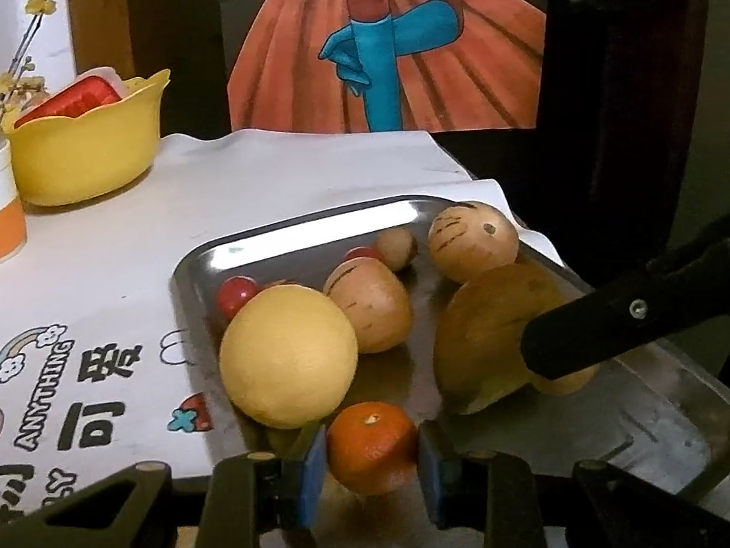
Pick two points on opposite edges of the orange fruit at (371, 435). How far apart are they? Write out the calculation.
Physical size ≈ 3.1 cm
Opposite edges: (371, 401), (371, 494)
Size in the image = 494 - 401 = 93 px
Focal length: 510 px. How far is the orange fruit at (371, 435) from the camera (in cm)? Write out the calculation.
Distance = focal length * physical size / size in the image = 510 * 3.1 / 93 = 17.0 cm
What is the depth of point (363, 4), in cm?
74.2
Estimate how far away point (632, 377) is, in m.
0.22
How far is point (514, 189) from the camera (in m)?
1.02
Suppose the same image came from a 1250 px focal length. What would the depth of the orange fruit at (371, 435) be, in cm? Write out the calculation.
Distance = focal length * physical size / size in the image = 1250 * 3.1 / 93 = 41.7 cm
